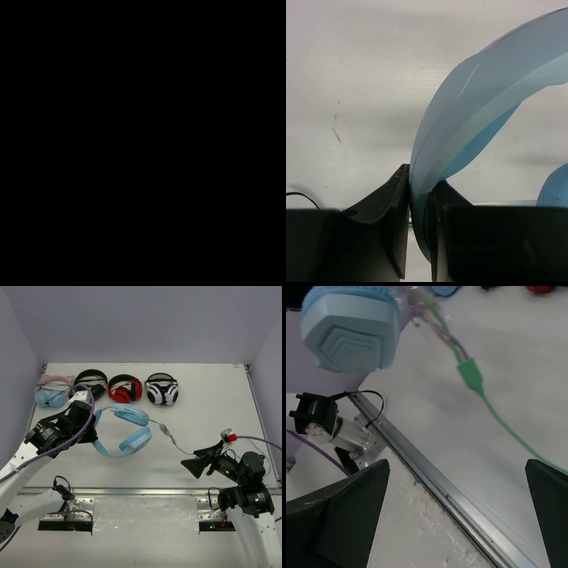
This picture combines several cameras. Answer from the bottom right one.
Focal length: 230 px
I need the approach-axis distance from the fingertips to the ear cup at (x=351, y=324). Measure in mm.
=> 120 mm
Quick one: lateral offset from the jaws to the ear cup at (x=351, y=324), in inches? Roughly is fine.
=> 4 in left
